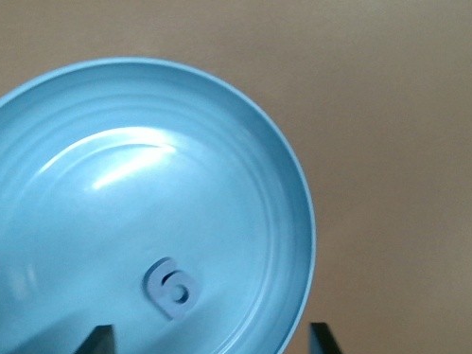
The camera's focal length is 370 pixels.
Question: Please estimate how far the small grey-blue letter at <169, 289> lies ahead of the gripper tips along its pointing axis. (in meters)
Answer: Approximately 0.039 meters

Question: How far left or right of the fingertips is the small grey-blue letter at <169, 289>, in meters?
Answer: Left 0.026 meters

